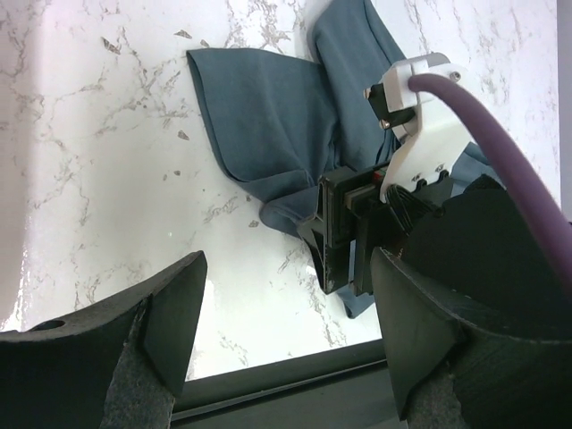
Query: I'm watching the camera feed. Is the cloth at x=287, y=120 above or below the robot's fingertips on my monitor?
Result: Above
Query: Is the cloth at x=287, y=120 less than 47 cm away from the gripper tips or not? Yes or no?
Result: Yes
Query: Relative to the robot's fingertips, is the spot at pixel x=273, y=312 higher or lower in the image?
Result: Lower
